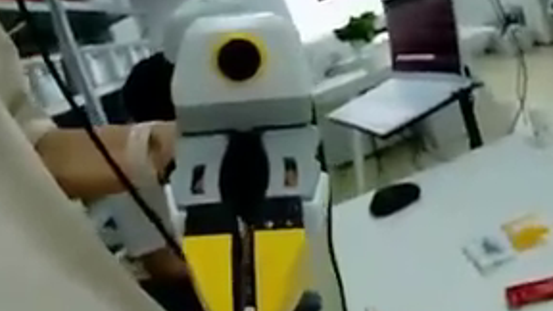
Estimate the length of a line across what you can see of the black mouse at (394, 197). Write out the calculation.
Physical size: about 10.0 cm
Edges: (369, 210), (417, 186)
Size in the image = sqrt((417 - 369)^2 + (210 - 186)^2) = 54 px
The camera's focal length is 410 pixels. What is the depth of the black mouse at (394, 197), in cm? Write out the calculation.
Distance from the camera = focal length * physical size / size in the image = 410 * 10.0 / 54 = 75.9 cm
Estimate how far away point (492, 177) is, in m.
0.683
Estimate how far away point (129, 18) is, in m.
3.497
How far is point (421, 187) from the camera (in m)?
0.765
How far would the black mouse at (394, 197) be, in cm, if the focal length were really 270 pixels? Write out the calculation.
Distance from the camera = focal length * physical size / size in the image = 270 * 10.0 / 54 = 50.0 cm
